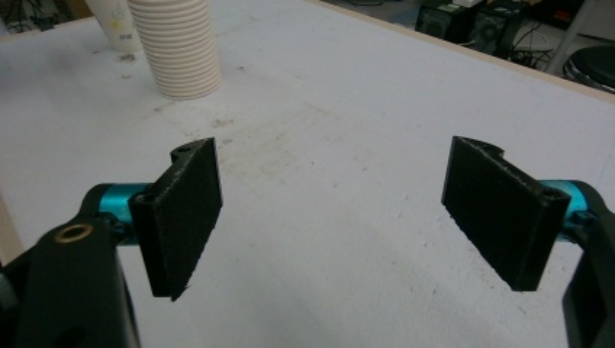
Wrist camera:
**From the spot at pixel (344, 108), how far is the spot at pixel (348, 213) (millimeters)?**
140 mm

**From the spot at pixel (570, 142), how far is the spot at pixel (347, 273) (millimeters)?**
261 mm

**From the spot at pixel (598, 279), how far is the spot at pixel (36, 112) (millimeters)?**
434 mm

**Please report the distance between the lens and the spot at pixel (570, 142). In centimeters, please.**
29.6 cm

